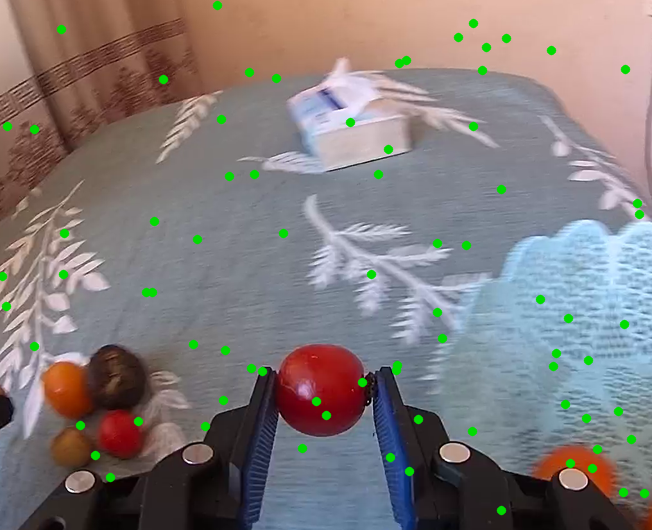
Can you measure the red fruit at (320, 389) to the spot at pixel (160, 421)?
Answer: 14 cm.
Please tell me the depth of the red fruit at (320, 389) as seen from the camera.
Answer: 11 cm.
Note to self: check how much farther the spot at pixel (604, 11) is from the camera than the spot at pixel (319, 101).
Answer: 39 cm.
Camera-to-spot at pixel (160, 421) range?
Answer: 20 cm.
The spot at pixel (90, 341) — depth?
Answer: 26 cm.
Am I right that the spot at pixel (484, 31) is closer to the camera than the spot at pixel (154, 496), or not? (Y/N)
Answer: N.
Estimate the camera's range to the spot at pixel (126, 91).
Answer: 75 cm.
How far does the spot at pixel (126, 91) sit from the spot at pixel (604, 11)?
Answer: 134 cm.
